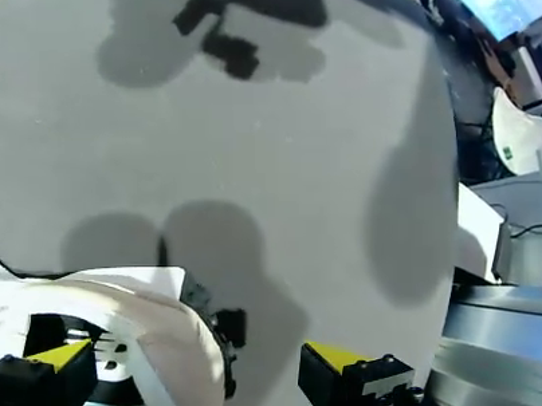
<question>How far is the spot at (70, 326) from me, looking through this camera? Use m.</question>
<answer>0.114 m.</answer>
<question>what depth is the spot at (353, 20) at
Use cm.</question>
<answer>28.5 cm.</answer>
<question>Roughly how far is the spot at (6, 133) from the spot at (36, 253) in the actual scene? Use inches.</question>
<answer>4.1 in.</answer>
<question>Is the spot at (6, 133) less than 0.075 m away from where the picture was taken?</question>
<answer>No.</answer>
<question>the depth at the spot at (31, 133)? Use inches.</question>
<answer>6.1 in.</answer>
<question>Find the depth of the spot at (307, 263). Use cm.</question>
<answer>20.7 cm.</answer>
